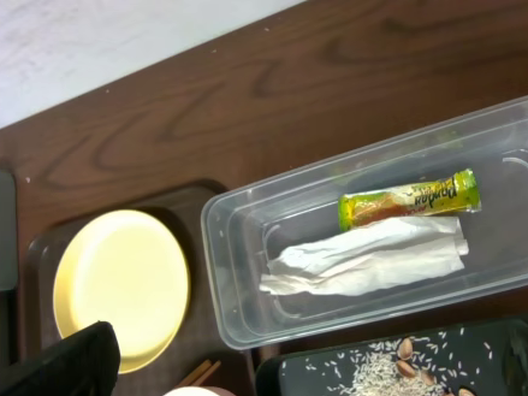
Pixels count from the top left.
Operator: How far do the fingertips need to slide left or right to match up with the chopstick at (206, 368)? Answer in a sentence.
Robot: It comes to 11.0 cm to the left.
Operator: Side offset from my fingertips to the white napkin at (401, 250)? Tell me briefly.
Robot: Should be 8.6 cm to the right.
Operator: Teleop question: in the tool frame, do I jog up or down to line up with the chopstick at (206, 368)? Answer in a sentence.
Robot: For pointing at the chopstick at (206, 368), the required vertical shift in gripper coordinates is down.
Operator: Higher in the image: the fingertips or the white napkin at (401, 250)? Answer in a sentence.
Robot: The white napkin at (401, 250) is higher in the image.
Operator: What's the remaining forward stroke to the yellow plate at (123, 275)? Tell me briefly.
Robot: 32.6 cm from the fingertips.
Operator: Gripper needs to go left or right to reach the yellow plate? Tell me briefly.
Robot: Easy: left.
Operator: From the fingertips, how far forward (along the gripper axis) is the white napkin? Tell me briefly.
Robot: Roughly 24.2 cm ahead of the tips.
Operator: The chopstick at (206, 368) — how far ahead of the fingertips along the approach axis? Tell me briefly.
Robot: About 24.2 cm along the axis.
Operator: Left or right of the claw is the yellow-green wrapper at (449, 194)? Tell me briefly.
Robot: right
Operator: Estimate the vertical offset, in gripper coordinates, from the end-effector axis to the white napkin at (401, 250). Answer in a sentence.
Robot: The up/down move of the end effector in its own frame that lines it up with the white napkin at (401, 250) is 10.8 cm down.
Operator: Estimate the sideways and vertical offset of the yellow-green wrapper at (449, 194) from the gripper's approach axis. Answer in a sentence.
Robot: Go 13.2 cm to the right and 6.2 cm down.
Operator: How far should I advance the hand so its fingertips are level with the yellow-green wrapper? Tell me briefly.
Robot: Around 26.8 cm forward.
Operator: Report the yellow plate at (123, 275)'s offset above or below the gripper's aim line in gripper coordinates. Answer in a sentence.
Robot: The up/down offset of the yellow plate at (123, 275) from the tool axis, in gripper coordinates, is 19.1 cm down.
